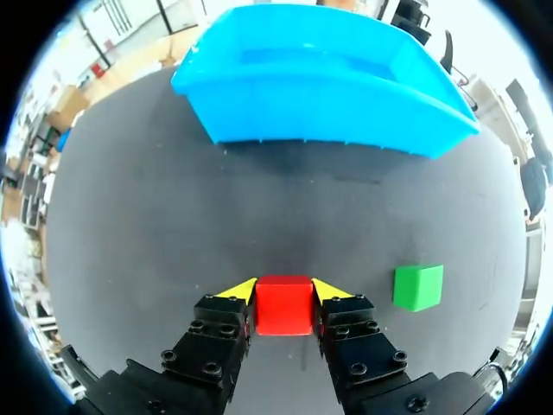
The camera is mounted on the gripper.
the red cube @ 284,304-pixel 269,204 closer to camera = the red cube @ 284,304
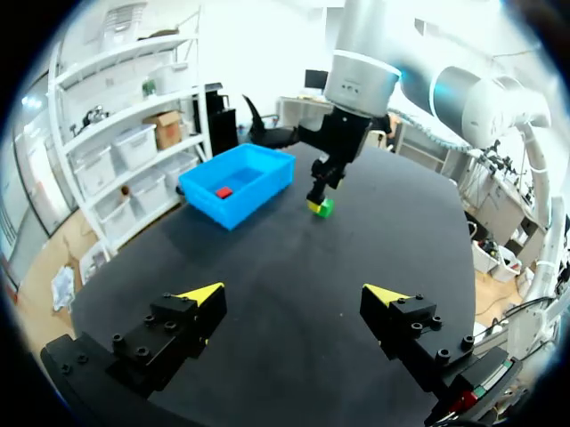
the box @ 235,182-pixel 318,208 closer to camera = pixel 318,208
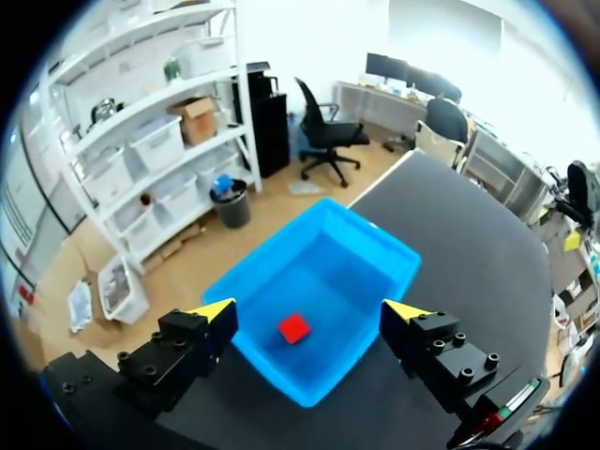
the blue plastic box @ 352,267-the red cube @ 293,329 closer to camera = the red cube
